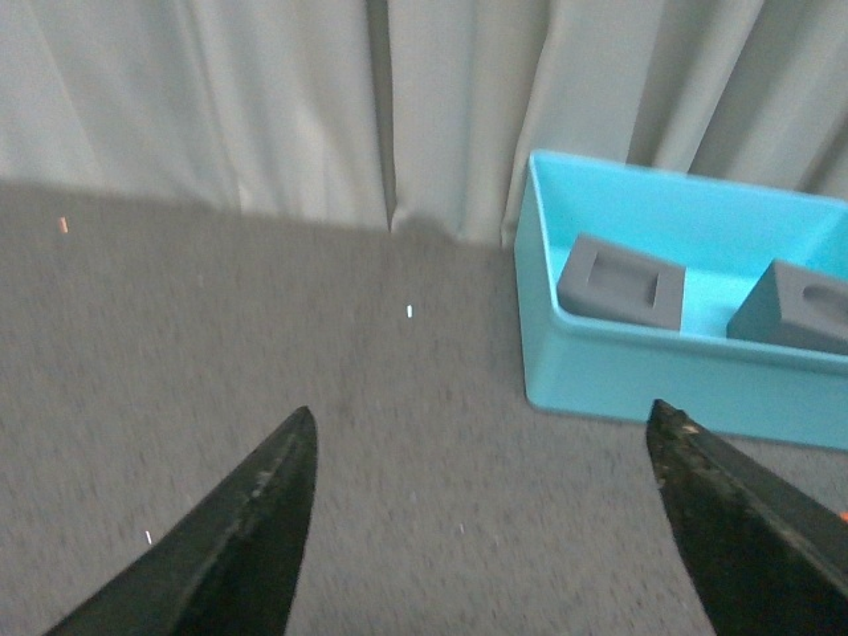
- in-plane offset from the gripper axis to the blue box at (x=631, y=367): right 13.1 cm, down 13.5 cm
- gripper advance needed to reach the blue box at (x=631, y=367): 21.5 cm
